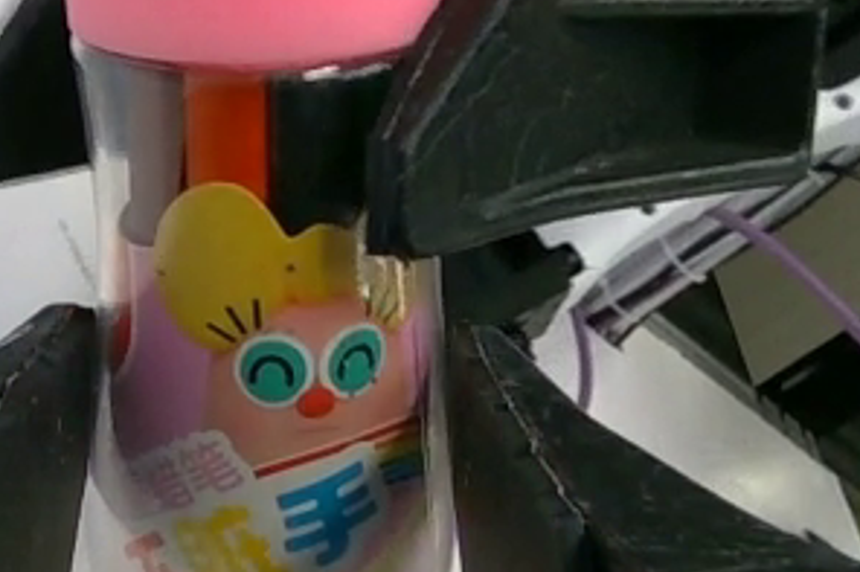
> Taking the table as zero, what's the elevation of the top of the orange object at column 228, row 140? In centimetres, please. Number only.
27.1
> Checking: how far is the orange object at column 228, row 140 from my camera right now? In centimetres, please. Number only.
11.8
